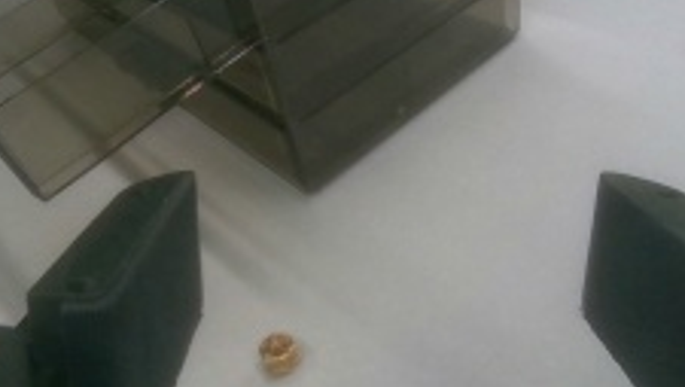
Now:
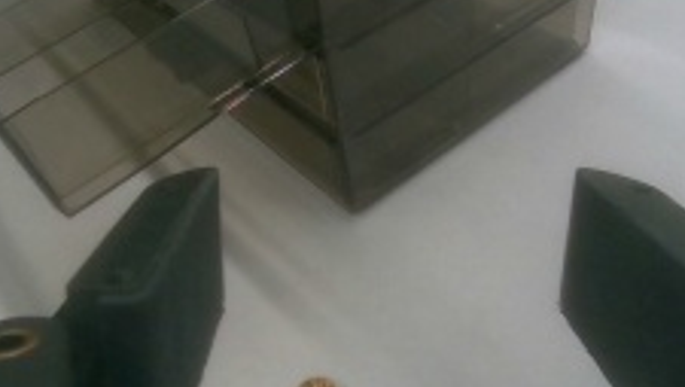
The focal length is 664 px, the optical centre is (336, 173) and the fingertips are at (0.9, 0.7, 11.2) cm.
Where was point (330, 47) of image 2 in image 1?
[269, 41]
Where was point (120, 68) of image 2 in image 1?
[77, 69]
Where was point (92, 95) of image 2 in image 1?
[55, 97]
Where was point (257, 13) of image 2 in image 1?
[201, 16]
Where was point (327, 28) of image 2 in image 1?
[263, 25]
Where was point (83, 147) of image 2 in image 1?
[52, 141]
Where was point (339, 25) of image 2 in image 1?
[276, 22]
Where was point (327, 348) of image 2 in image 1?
[287, 310]
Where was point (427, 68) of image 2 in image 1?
[364, 57]
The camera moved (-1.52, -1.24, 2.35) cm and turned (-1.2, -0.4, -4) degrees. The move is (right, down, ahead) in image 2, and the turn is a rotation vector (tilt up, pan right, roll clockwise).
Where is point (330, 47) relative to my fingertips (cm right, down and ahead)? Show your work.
Match in image 1: (269, 41)
Lens distortion: small
Corrected for the turn = (269, 41) rotated by (1.2, 0.4, 4) degrees = (283, 22)
Disparity in x = 283 - 330 = -47 px
Pixels from centre = 283 - 336 = -53 px
Depth = (focal length * move right - pixels from centre * move ahead) / disparity = (664 * (-1.52) - (-53) * 2.35) / (-47) = (-1009.28 - (-124.55)) / (-47) = -884.73 / (-47) = 18.8 cm
Right of the camera = (x - centre x) * depth / focal length = (330 - 336) * 18.8 / 664 = -0.2 cm
Down from the camera = (y - centre y) * depth / focal length = (47 - 173) * 18.8 / 664 = -3.6 cm
From the fingertips = (right, down, depth) - fingertips = (-0.2, -3.6, 18.8) - (0.9, 0.7, 11.2) = (-1.1, -4.3, 7.6) cm
Would closing now pinch that exact spot? no
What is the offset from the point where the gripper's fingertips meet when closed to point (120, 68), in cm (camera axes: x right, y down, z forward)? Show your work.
Match in image 1: (77, 69)
Lens distortion: small
Corrected for the turn = (77, 69) rotated by (1.2, 0.4, 4) degrees = (90, 37)
Disparity in y = 37 - 68 = -31 px
Pixels from centre = 37 - 173 = -136 px
Depth = (focal length * move down - pixels from centre * move ahead) / disparity = (664 * (-1.24) - (-136) * 2.35) / (-31) = (-823.36 - (-319.6)) / (-31) = -503.76 / (-31) = 16.3 cm
Right of the camera = (x - centre x) * depth / focal length = (120 - 336) * 16.3 / 664 = -5.3 cm
Down from the camera = (y - centre y) * depth / focal length = (68 - 173) * 16.3 / 664 = -2.6 cm
From the fingertips = (right, down, depth) - fingertips = (-5.3, -2.6, 16.3) - (0.9, 0.7, 11.2) = (-6.2, -3.3, 5.1) cm
Would closing now pinch that exact spot? no
